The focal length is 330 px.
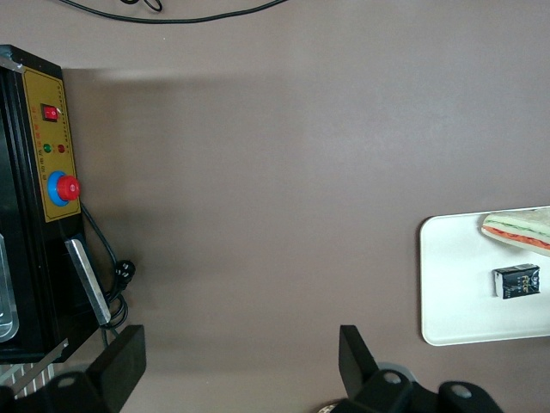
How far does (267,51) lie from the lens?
55.9 cm

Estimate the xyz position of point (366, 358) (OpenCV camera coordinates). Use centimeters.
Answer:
(3.0, 4.9, 11.0)

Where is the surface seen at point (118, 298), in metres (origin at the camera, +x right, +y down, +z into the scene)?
(-0.292, 0.161, 0.608)

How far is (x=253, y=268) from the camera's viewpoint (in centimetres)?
61.4

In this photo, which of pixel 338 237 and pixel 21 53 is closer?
pixel 21 53

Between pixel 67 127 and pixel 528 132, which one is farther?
pixel 528 132

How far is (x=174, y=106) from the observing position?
0.566m

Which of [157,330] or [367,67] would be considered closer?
[367,67]

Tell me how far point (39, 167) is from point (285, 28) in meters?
0.432

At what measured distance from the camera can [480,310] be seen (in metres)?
0.638

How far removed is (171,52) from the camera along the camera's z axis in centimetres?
55.3

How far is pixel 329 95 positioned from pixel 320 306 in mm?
385

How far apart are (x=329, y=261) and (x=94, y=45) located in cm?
54.6

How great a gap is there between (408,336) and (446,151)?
360mm

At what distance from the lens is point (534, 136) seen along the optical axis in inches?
23.46

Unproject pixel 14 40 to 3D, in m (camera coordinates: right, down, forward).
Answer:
(-0.426, -0.277, 0.540)

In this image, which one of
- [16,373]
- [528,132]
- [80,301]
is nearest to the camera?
[16,373]

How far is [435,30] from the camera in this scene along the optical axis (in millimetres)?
563

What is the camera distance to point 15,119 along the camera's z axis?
1.400 ft

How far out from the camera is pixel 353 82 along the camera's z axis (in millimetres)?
570

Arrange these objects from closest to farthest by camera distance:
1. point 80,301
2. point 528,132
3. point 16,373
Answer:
point 16,373 → point 80,301 → point 528,132

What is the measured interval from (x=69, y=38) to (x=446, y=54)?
63.1cm

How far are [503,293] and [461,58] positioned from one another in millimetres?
423
